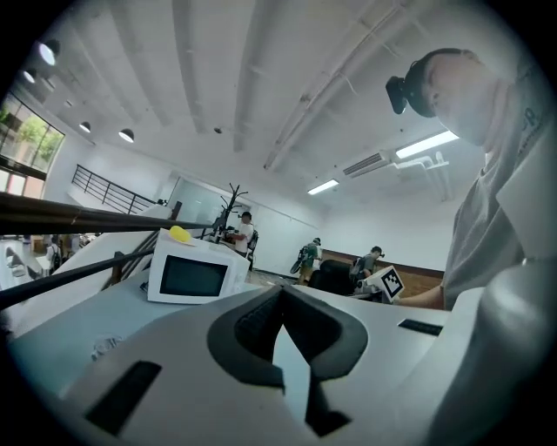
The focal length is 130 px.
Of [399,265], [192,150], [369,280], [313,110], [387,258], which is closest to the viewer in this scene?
[369,280]

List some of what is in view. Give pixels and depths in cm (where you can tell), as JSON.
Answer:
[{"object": "dark railing", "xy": [88, 220]}, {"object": "white microwave", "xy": [193, 276], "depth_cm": 47.2}, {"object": "pale blue table", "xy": [61, 327]}]

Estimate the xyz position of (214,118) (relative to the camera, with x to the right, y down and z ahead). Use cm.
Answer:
(-174.8, -283.8, 282.0)

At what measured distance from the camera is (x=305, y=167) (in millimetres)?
3649

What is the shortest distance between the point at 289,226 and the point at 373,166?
325.9 cm

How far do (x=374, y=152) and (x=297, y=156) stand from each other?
191.5 centimetres

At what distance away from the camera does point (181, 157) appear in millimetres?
3462

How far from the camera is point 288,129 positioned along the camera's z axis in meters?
2.472

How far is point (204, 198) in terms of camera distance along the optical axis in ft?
15.319

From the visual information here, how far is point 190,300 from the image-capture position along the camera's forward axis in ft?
1.498

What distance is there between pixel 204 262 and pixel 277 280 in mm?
3836

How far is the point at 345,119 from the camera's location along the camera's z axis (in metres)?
1.813

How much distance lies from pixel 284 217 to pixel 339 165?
2.445m

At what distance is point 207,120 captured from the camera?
2.933 m

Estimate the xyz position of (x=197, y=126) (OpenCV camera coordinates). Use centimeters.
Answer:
(-253.1, -299.1, 315.4)

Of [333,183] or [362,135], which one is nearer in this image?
[362,135]

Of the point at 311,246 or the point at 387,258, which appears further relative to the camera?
the point at 311,246

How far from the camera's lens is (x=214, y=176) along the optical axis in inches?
151.53
